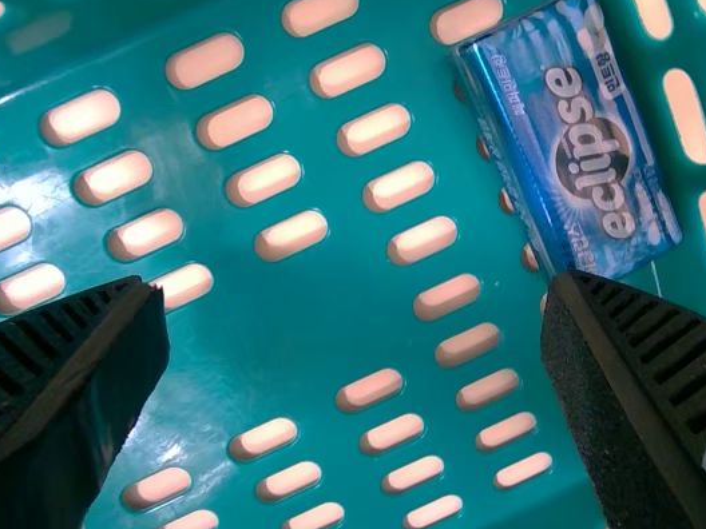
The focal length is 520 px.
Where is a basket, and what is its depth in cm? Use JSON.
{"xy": [157, 78], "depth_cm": 14.5}
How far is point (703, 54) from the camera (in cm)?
12.2
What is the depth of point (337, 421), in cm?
17.3
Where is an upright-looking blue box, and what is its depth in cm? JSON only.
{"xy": [558, 116], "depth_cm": 13.9}
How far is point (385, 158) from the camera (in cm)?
15.7
